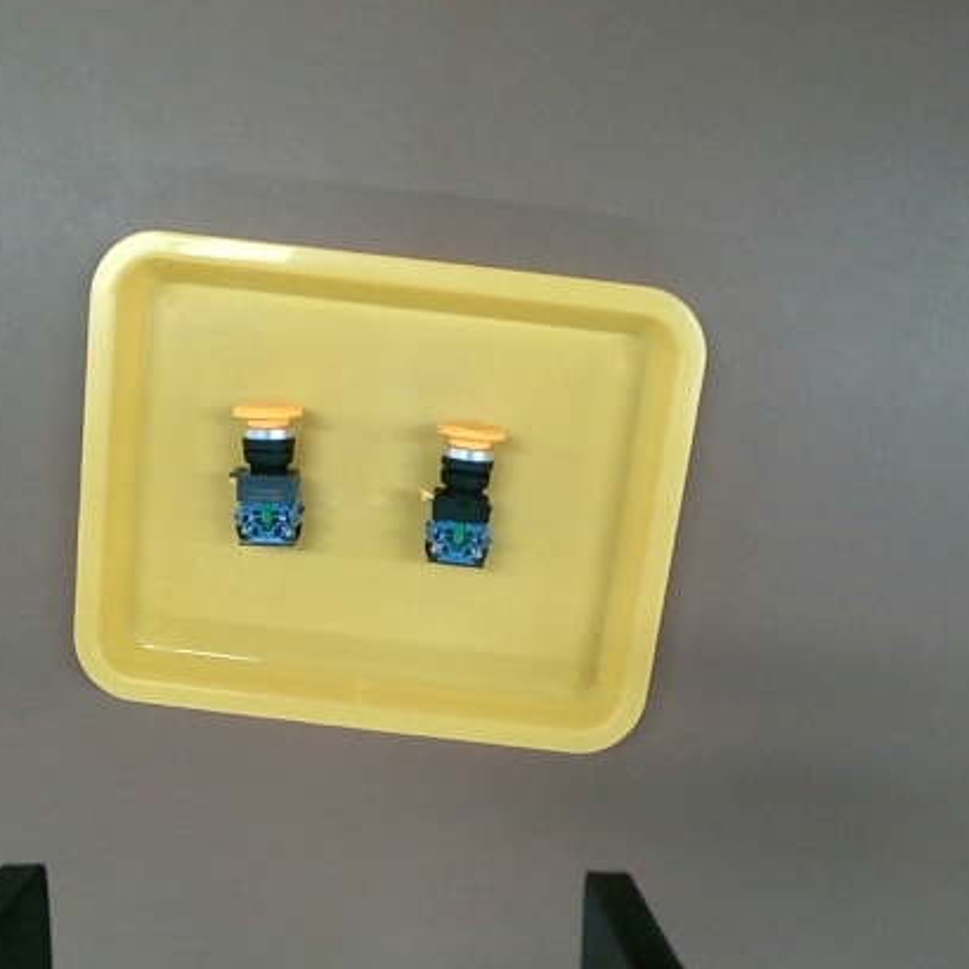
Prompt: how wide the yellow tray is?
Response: 33.2 centimeters

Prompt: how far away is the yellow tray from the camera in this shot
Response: 55.2 centimeters

